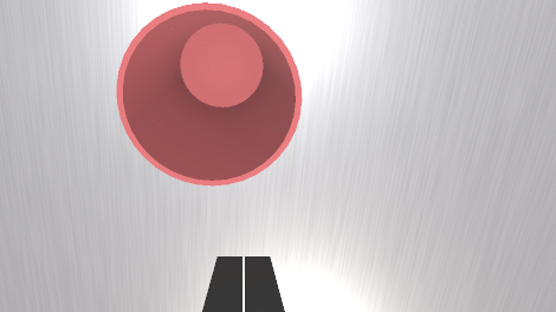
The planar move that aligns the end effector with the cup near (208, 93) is 2.4 cm left and 1.2 cm up.
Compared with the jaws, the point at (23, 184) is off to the left.
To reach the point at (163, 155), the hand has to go left.
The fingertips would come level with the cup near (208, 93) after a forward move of 21.3 cm.
